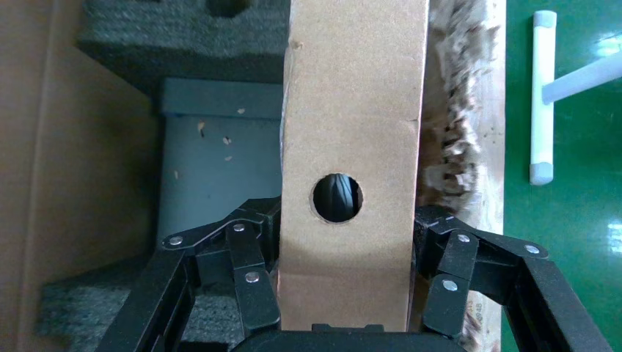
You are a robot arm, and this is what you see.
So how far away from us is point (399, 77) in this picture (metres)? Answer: Estimated at 0.118 m.
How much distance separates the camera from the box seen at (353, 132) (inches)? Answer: Approximately 4.7 in.
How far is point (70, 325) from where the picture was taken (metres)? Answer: 0.272 m from the camera.
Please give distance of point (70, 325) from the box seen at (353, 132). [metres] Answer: I'd say 0.306 m.
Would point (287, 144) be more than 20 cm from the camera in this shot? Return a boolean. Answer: False
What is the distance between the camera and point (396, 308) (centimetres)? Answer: Around 12.3 cm.
